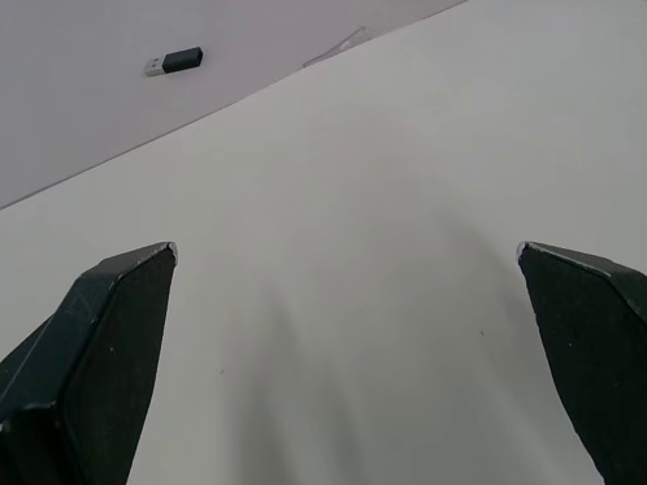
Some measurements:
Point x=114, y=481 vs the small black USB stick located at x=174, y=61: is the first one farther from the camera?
no
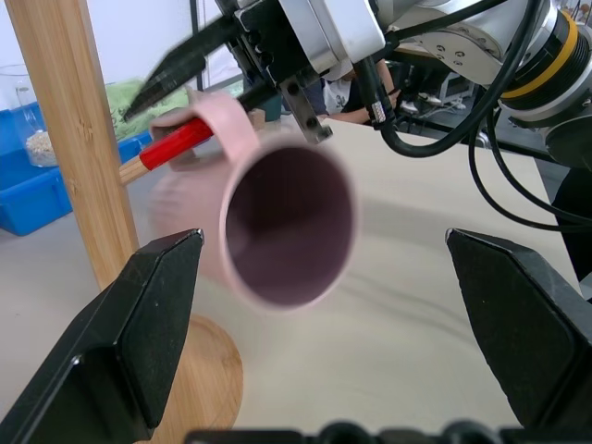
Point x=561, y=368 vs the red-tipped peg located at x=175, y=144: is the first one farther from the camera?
no
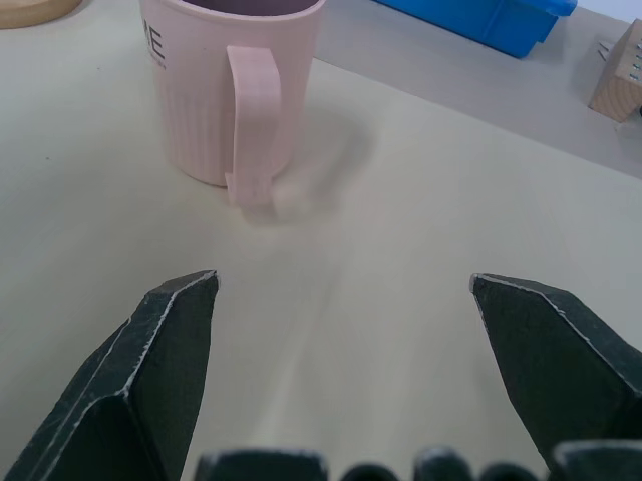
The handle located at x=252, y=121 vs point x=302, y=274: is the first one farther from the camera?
no
